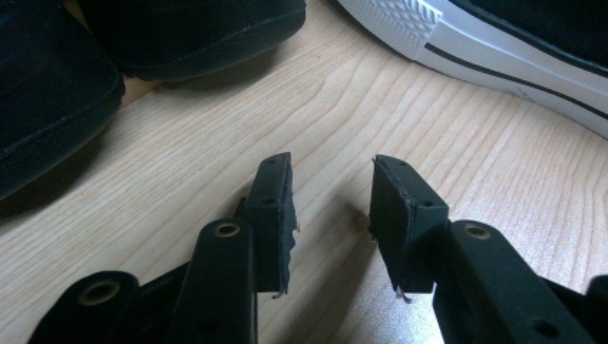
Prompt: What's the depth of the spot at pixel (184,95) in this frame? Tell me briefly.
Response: About 13.5 cm.

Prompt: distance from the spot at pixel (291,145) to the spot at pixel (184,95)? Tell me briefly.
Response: Best guess: 5.3 cm.

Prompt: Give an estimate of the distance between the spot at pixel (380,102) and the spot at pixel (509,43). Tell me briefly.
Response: My estimate is 6.0 cm.

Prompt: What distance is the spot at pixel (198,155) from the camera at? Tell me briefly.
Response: 12.1 cm or so.

